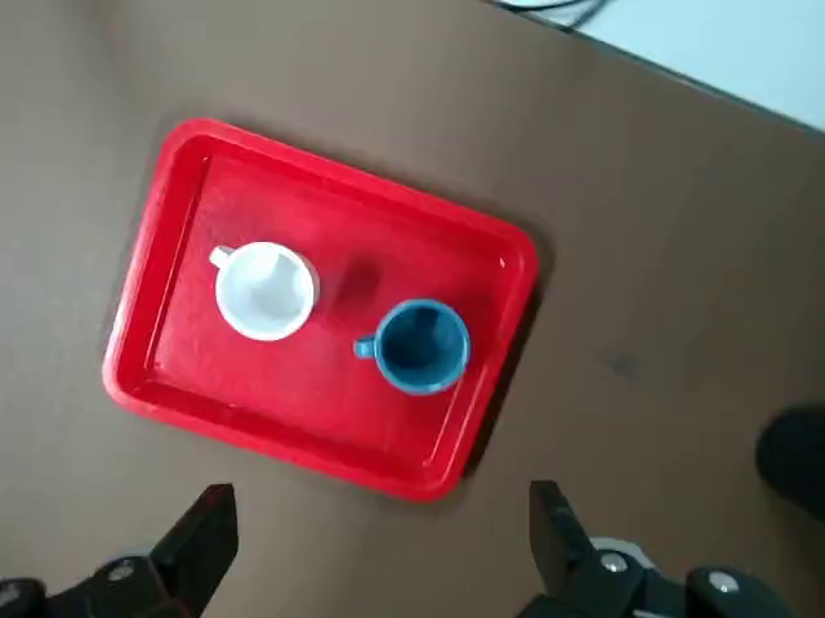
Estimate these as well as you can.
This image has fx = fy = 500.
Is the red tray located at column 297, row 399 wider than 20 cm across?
yes
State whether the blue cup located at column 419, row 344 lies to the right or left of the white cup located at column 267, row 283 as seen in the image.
right
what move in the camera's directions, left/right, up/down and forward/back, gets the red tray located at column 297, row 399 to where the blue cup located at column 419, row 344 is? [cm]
right 11.6 cm, then up 5.3 cm, then back 0.8 cm
